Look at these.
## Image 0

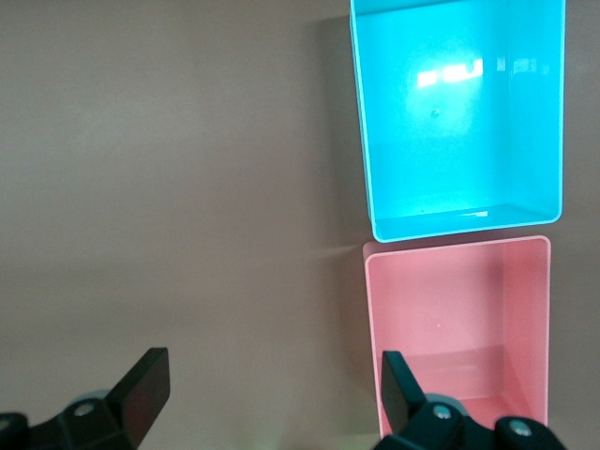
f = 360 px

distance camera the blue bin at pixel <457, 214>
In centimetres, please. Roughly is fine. 55 cm
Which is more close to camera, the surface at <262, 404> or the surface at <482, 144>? the surface at <482, 144>
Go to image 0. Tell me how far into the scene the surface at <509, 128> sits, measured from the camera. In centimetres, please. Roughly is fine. 53 cm
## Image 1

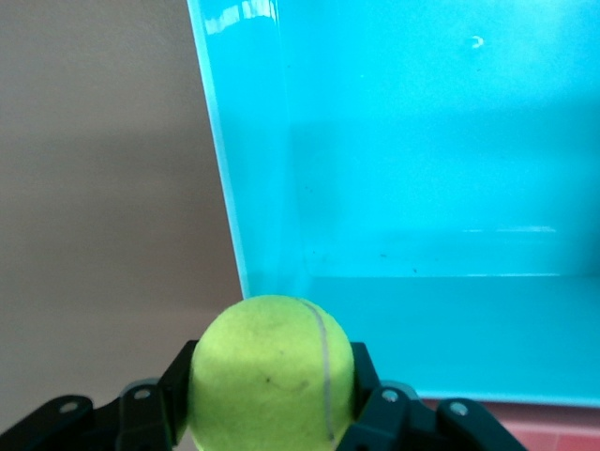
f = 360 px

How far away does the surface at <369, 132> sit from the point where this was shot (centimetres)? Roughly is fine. 23 cm
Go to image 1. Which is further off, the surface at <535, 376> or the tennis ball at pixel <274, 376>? the surface at <535, 376>
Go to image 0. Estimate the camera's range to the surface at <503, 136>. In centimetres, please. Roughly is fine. 53 cm
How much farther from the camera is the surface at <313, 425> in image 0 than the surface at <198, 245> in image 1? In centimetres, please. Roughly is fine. 35 cm
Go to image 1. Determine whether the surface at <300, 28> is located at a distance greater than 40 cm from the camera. no
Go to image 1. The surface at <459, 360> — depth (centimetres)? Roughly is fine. 19 cm
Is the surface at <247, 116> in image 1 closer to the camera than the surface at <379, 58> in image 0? yes
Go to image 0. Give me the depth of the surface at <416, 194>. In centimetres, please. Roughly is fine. 55 cm
